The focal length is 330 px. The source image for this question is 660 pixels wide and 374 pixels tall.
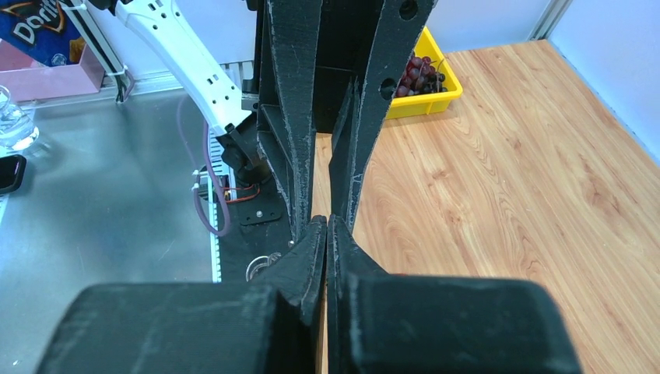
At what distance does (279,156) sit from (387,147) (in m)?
0.485

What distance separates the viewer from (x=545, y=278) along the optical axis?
516 millimetres

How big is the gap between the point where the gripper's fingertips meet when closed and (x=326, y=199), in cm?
43.3

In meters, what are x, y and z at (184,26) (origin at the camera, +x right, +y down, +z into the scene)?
(-0.183, -0.204, 0.426)

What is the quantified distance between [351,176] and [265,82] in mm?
64

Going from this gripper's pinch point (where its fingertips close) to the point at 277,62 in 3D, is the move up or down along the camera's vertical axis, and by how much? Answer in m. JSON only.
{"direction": "up", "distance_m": 0.068}

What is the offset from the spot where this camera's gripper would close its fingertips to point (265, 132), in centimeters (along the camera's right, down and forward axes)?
(-3.0, -4.8, 4.6)

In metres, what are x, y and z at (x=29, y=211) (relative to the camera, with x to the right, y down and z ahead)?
(-0.502, 0.045, 0.558)

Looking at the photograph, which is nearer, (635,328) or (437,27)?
(635,328)

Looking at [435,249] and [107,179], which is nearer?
[435,249]

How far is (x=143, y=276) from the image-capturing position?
19.86 inches

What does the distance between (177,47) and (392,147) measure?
40.1cm

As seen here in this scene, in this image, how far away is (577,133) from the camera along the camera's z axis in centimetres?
67.1

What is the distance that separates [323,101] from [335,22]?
4.6 cm

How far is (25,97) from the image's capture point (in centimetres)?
67.9

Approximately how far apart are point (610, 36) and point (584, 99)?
13.3 cm

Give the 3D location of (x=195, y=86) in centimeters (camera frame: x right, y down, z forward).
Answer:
(-17.2, -12.9, 43.6)

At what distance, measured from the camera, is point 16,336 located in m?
0.460

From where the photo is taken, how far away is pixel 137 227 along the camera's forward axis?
54.6cm

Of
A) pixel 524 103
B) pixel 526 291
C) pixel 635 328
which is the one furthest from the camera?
pixel 524 103

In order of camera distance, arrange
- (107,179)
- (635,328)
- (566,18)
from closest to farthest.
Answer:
(635,328)
(107,179)
(566,18)

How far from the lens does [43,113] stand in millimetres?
674

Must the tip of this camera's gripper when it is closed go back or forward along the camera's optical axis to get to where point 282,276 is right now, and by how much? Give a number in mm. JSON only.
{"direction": "back", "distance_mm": 68}

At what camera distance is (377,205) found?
57.9 centimetres

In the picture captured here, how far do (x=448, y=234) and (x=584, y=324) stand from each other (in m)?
0.223

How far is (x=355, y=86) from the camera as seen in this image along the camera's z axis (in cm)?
16.4

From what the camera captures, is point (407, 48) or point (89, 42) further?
point (89, 42)
